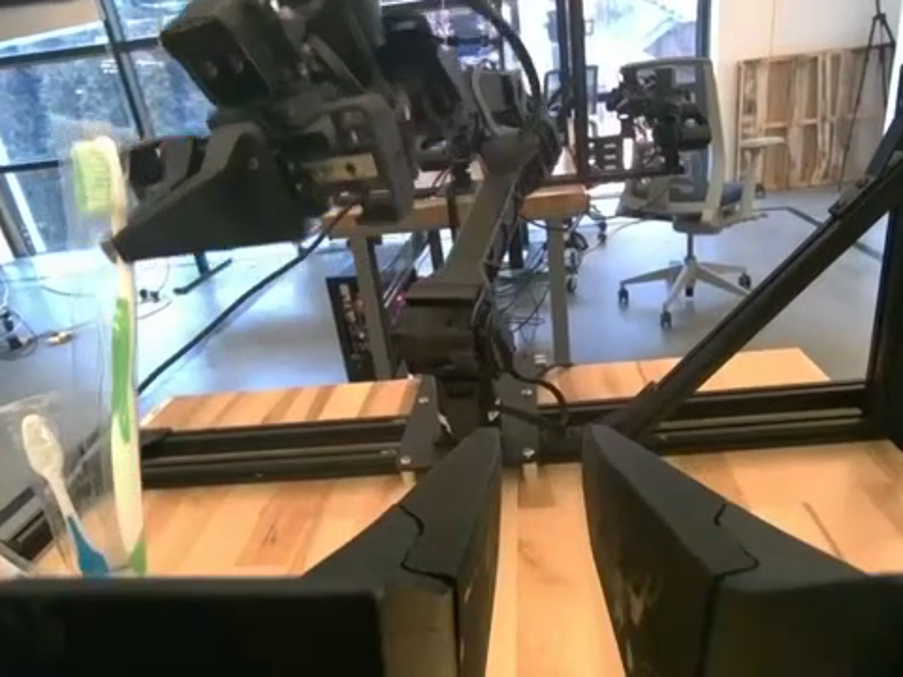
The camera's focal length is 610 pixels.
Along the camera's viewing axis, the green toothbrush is 245 mm out.
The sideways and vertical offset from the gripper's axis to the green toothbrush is 169 mm to the left and 33 mm up.
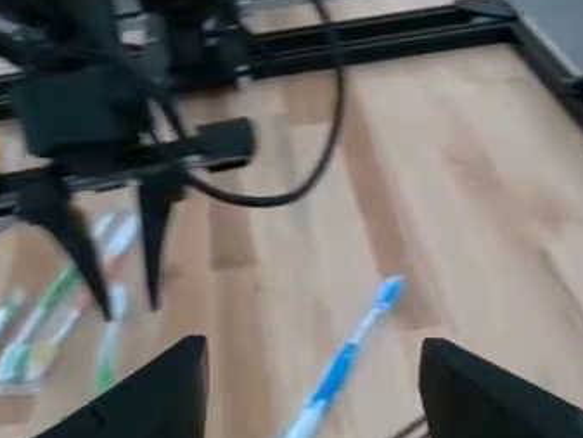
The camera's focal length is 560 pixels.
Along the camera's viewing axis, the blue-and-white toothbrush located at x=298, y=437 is 348 mm out.
